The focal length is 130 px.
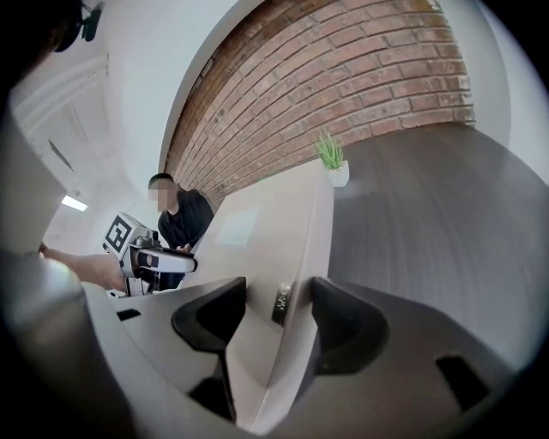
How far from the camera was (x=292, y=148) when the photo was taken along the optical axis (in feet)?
1.899

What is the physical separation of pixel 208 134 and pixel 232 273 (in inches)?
35.71

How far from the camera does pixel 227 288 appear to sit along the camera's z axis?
7.1 centimetres

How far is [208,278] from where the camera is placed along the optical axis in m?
0.133

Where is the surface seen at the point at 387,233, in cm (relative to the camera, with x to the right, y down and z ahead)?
(16.3, 2.6, 16.0)

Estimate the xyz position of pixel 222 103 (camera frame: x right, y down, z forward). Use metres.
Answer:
(-0.289, -0.585, 0.511)

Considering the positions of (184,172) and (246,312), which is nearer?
(246,312)

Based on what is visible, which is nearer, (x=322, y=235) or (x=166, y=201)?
(x=322, y=235)

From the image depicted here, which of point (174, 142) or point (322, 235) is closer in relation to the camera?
point (322, 235)

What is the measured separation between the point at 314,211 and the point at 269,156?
0.640m

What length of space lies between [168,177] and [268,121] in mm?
773

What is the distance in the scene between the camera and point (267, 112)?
49.1 cm

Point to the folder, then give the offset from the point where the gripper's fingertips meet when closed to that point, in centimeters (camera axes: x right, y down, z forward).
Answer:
[256,231], offset (-1.4, -3.9, 2.0)

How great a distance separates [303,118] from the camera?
1.507 ft

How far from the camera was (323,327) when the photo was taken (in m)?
0.067

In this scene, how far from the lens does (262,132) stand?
573mm

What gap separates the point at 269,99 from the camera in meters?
0.443

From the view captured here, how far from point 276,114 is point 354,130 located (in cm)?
33.5
